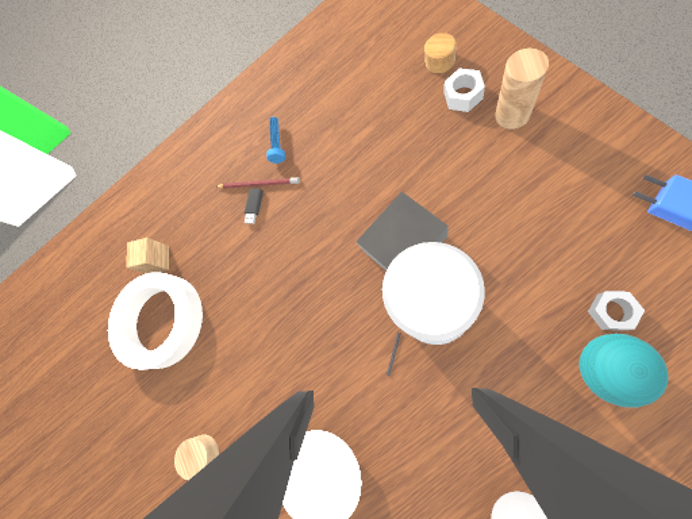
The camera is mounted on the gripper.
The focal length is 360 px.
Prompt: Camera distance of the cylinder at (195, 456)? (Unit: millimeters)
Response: ~370 millimetres.

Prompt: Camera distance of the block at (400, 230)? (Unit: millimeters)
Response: ~360 millimetres.

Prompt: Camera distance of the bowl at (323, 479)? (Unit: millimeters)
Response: ~348 millimetres.

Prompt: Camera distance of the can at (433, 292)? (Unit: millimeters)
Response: ~262 millimetres.

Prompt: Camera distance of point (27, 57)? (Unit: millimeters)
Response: ~2049 millimetres.

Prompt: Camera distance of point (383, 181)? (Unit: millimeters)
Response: ~416 millimetres.

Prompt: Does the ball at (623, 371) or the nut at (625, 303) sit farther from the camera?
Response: The nut.

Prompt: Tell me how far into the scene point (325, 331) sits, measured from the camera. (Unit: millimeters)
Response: ~389 millimetres.

